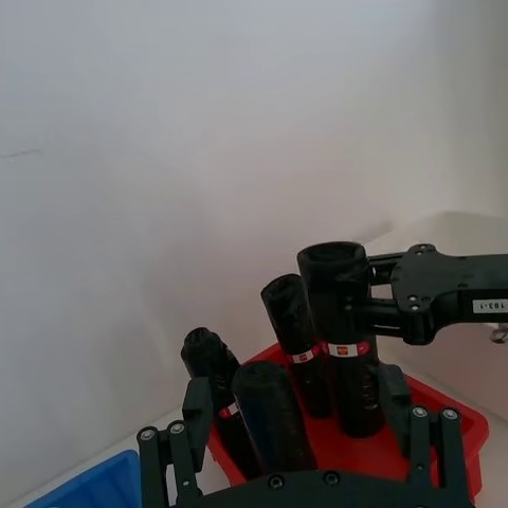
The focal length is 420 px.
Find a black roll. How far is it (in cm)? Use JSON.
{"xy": [262, 388], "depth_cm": 27.4}
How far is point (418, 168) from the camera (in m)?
0.67
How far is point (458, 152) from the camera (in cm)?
70.4
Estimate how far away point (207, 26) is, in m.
0.47
